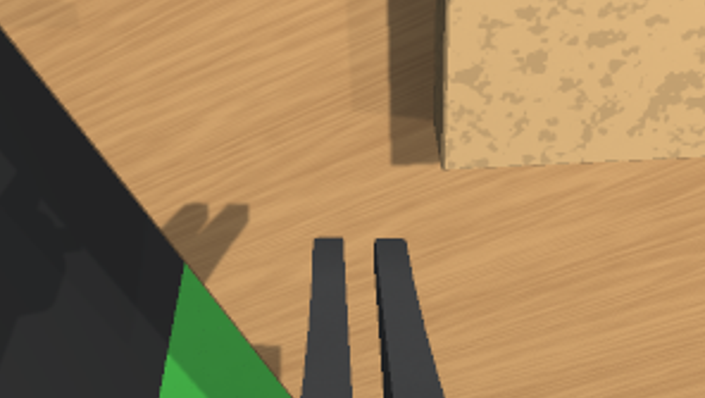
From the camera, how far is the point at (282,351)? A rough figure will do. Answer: 12 inches
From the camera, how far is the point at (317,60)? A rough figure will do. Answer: 9 inches
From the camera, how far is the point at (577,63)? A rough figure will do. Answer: 8 inches
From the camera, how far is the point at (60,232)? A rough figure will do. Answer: 34 inches
